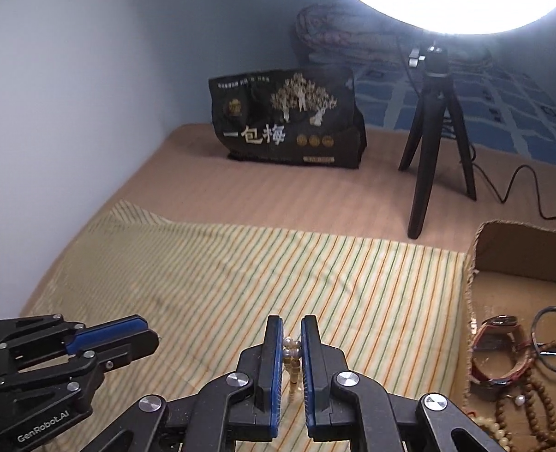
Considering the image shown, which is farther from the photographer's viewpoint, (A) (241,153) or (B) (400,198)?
(A) (241,153)

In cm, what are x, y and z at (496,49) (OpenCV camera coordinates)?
(71.6, -62.6, 60.2)

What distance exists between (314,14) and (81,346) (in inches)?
43.88

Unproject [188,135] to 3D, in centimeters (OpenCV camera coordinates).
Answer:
(-20.4, -20.7, 60.4)

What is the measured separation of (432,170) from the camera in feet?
0.859

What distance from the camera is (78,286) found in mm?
347

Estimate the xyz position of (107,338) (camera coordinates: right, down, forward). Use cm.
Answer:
(-10.0, 6.3, 13.4)

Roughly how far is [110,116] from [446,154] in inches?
24.52

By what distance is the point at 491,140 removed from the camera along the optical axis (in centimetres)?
41.6

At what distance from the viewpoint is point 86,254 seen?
0.392 meters

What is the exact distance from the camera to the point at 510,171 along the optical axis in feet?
1.077

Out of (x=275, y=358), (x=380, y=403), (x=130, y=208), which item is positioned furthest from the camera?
(x=130, y=208)

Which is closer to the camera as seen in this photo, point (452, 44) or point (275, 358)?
point (275, 358)

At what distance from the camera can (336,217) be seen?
336mm

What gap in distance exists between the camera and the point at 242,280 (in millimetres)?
295

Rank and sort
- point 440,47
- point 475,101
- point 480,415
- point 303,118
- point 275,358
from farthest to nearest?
point 475,101 → point 303,118 → point 440,47 → point 480,415 → point 275,358

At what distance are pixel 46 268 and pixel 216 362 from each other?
1.394 ft

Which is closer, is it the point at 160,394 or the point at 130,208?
the point at 160,394

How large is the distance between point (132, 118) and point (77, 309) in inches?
15.94

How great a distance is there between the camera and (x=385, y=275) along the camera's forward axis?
10.18 inches

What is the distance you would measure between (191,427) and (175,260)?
0.305 meters

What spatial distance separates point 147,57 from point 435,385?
0.732 metres

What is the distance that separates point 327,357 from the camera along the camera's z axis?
8.9 centimetres
